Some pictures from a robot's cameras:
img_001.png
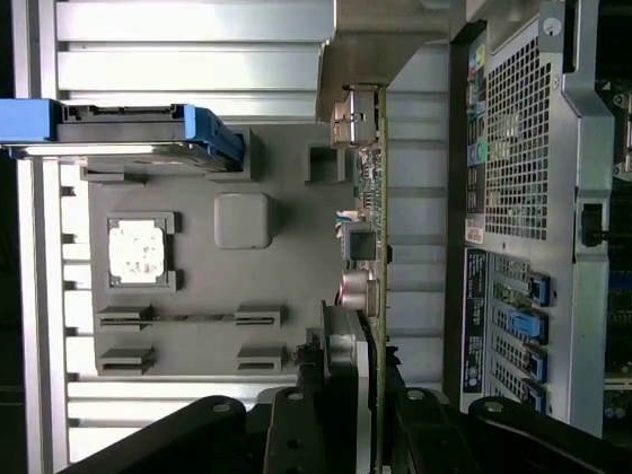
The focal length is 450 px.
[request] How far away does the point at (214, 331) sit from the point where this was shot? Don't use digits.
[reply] Three hundred seventy-three millimetres.
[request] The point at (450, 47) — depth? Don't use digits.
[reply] Three hundred forty-five millimetres.
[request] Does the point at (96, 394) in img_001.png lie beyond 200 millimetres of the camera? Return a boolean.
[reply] True
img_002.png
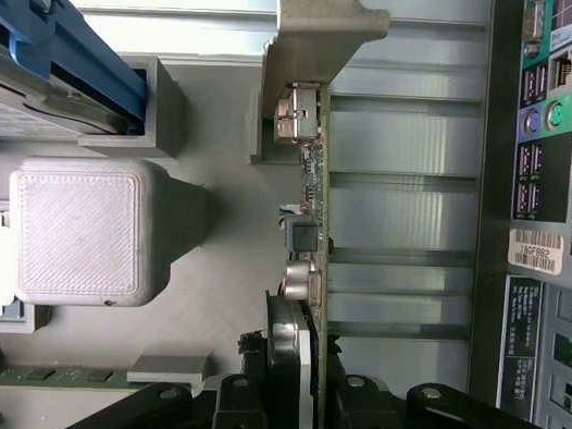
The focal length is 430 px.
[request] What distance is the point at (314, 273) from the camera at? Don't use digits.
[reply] One hundred thirty-one millimetres.
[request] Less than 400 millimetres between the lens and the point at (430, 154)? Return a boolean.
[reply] True
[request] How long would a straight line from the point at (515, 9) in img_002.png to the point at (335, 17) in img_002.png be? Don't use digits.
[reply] One hundred sixty-seven millimetres.
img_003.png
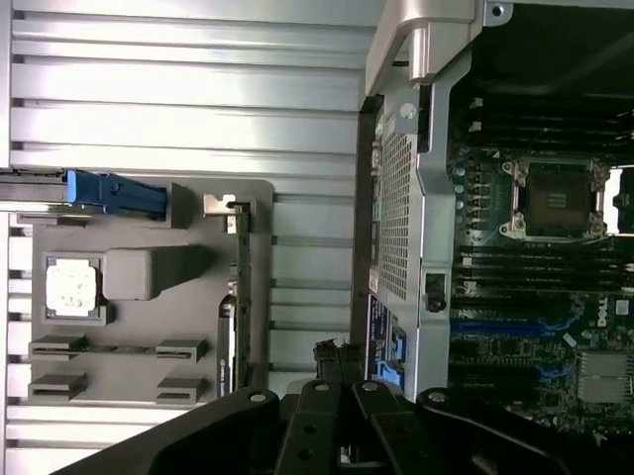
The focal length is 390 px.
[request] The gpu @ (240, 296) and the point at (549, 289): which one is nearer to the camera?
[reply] The gpu @ (240, 296).
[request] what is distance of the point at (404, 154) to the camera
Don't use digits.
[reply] Two hundred thirty-seven millimetres.
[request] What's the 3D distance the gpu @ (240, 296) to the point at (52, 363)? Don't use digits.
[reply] Two hundred ten millimetres.
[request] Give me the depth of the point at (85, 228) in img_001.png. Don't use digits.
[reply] Three hundred seventy-seven millimetres.
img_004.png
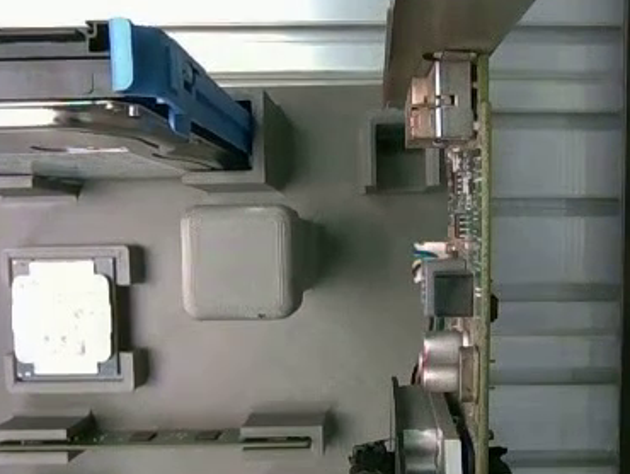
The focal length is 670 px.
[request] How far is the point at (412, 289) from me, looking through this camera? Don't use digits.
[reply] Three hundred five millimetres.
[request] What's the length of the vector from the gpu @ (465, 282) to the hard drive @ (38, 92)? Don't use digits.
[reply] One hundred ten millimetres.
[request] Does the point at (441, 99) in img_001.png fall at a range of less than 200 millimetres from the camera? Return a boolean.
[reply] False
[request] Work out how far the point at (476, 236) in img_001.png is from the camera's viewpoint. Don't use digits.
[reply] Three hundred thirty-two millimetres.
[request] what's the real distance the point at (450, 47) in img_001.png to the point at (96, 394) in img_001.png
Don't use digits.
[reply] Four hundred fourteen millimetres.
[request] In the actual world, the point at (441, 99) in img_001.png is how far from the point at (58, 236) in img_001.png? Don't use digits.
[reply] Three hundred forty-one millimetres.
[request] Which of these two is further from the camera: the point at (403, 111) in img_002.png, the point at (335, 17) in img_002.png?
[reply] The point at (403, 111) in img_002.png.
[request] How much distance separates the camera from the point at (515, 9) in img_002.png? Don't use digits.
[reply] Two hundred ten millimetres.
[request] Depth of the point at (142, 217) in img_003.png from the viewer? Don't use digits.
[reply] Two hundred ninety-seven millimetres.
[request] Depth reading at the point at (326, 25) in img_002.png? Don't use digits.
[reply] Eighty-nine millimetres.
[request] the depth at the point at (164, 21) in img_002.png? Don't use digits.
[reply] Two hundred twenty millimetres.
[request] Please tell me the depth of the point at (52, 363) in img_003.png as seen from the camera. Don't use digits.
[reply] Three hundred fifty-five millimetres.
